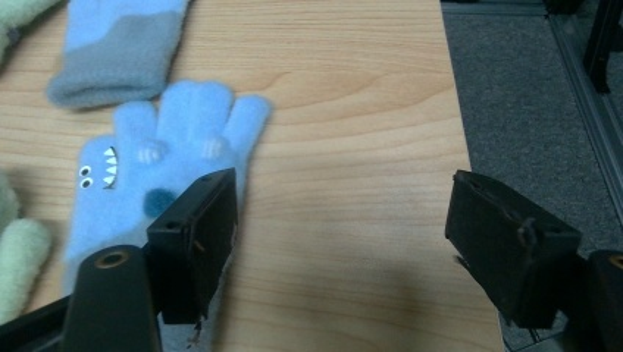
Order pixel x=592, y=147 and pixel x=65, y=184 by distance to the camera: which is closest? Pixel x=65, y=184
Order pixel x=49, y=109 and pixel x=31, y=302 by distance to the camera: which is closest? Pixel x=31, y=302
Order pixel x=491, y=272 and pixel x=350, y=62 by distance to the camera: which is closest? Pixel x=491, y=272
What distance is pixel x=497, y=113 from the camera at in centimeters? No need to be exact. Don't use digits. Ninety-one centimetres
